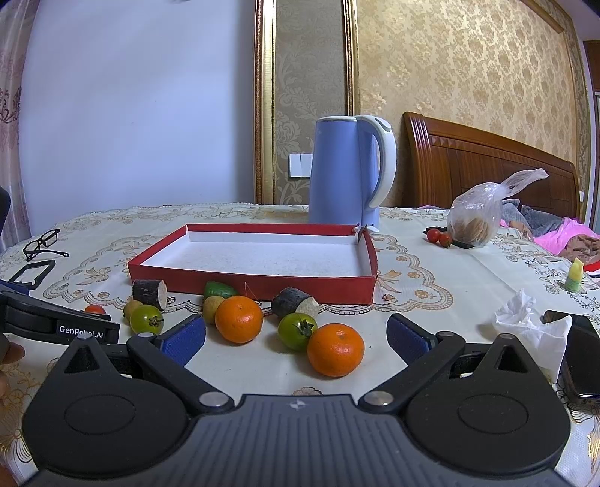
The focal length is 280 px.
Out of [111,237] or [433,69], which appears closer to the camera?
[111,237]

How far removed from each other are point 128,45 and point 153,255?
1129mm

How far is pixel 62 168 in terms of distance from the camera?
92.0 cm

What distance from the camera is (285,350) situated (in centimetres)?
23.4

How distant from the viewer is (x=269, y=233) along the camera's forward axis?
18.86 inches

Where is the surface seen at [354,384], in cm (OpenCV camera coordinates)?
(4.5, 10.3, 19.4)

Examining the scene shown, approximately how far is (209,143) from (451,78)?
1200mm

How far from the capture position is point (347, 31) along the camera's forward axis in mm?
872

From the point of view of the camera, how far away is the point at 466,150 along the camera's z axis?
109.5 cm

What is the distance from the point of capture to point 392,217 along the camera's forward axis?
2.206 ft

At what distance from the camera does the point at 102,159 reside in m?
0.96

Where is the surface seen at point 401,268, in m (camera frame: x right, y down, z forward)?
(0.154, 0.028, 0.389)

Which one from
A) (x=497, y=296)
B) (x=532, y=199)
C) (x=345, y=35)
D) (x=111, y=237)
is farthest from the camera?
(x=532, y=199)

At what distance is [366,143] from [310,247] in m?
0.22

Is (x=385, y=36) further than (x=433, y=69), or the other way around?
(x=433, y=69)

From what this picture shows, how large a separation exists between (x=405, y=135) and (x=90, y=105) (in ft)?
4.63

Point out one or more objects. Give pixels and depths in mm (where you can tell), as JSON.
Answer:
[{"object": "green tomato", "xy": [297, 331], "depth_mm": 223}, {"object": "tissue", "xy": [532, 330]}, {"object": "plastic bag", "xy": [476, 217], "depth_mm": 428}, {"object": "phone", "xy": [583, 355]}, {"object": "blue kettle", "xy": [348, 172], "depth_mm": 495}]

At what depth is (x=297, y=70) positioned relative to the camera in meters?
0.92
